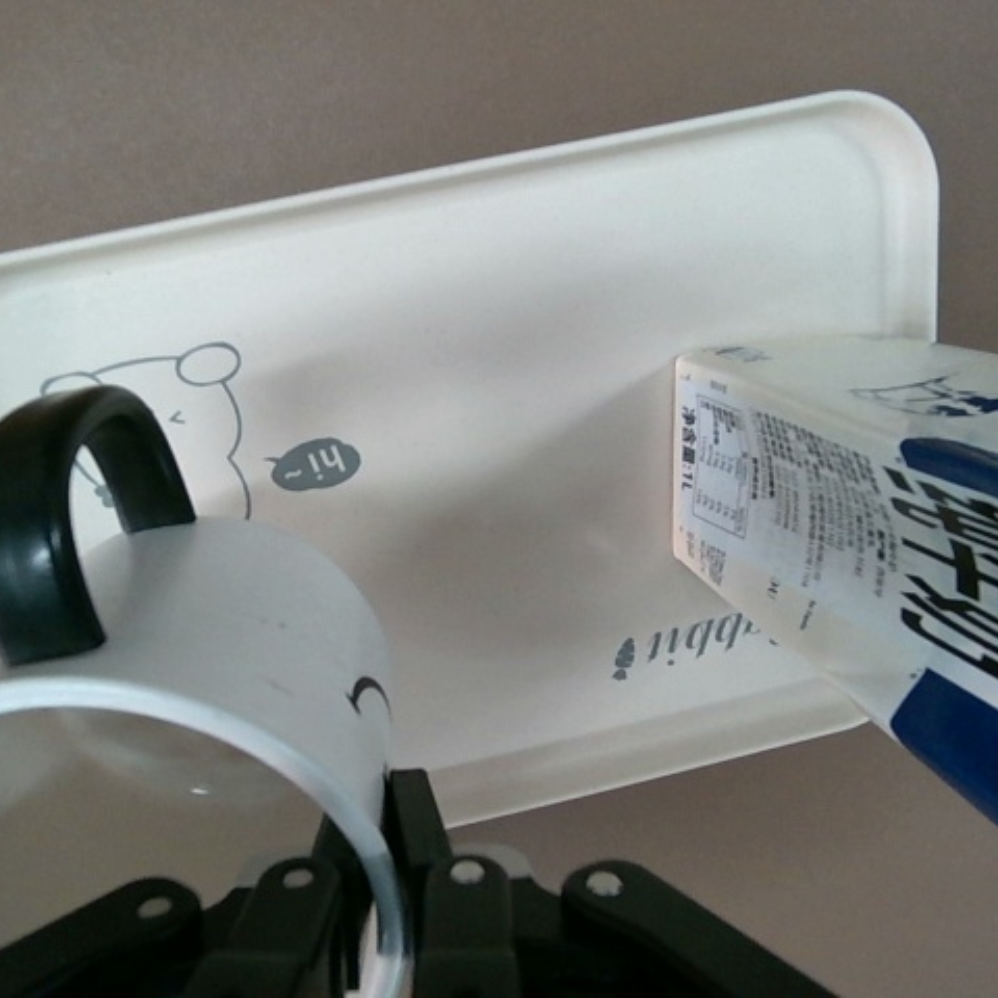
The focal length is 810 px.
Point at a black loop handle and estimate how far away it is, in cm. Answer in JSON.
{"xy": [40, 614], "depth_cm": 11.4}
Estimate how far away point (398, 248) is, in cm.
24.0
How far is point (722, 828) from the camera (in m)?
0.326
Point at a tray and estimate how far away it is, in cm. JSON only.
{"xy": [408, 373], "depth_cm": 25.2}
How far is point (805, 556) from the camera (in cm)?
21.2
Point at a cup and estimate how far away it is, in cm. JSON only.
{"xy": [165, 716], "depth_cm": 11.2}
